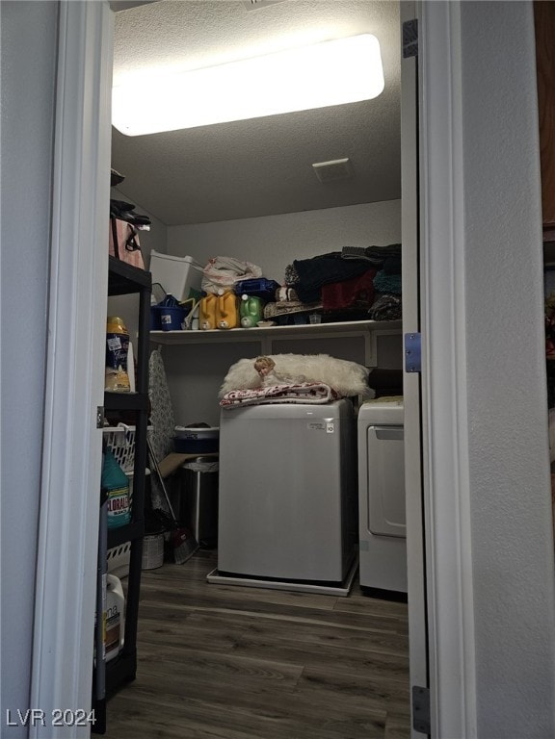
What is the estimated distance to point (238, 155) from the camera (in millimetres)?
2762

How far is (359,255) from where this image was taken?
297 centimetres

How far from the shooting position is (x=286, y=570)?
8.21 ft

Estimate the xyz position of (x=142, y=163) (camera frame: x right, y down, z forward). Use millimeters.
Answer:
(-805, -1228, 2861)

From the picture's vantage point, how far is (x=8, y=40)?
47.4 inches

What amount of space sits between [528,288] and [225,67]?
1750mm

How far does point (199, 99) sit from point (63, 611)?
2087 mm

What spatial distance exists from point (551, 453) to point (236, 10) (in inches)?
73.1

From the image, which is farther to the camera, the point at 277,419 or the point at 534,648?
the point at 277,419

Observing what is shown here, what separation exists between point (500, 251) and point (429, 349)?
23cm

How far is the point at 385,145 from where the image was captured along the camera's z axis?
2691mm

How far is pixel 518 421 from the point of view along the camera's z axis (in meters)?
0.88

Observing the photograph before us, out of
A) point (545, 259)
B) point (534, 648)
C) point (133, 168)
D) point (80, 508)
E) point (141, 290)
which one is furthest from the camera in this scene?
point (133, 168)

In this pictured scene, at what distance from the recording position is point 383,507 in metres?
2.38

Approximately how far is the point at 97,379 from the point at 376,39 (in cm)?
167

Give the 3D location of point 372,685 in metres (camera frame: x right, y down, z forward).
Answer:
(0.31, 1.05, 1.59)

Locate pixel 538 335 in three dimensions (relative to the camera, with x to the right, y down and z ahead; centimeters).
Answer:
(48, -6, 88)

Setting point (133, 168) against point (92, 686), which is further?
point (133, 168)

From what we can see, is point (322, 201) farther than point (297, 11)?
Yes

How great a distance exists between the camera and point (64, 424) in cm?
112

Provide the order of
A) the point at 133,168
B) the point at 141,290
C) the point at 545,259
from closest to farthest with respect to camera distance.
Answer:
the point at 545,259
the point at 141,290
the point at 133,168

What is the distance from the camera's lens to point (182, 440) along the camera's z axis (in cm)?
332

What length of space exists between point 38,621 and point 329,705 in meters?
0.94
